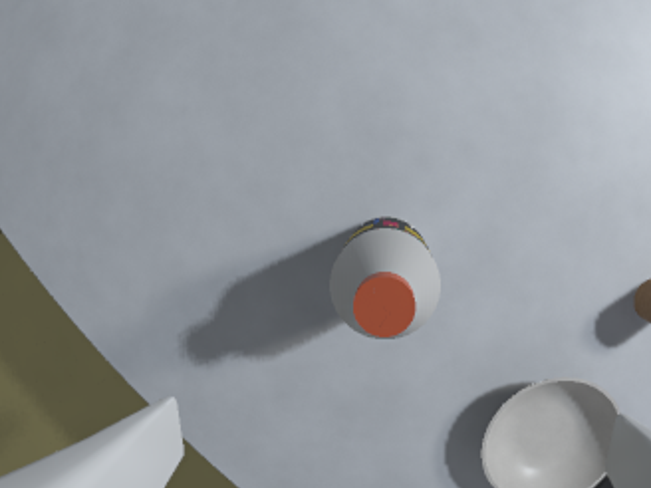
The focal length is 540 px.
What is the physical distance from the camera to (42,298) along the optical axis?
1.35 metres

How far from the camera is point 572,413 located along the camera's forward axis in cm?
40.3

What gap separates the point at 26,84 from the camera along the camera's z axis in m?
0.43

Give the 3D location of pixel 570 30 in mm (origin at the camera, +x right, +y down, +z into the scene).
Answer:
(188, -170, 368)

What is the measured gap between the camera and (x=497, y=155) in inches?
15.28

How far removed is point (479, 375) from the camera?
412mm

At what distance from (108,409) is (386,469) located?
1174mm

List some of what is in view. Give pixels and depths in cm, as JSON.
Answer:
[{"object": "bottle", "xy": [386, 292], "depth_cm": 25.2}, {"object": "bowl", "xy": [550, 441], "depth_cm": 40.8}]

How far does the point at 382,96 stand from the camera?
39.3 cm

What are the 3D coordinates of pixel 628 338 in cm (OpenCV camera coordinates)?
(25.1, 8.0, 39.3)

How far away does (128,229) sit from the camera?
1.412ft

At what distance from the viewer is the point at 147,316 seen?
43.8 cm
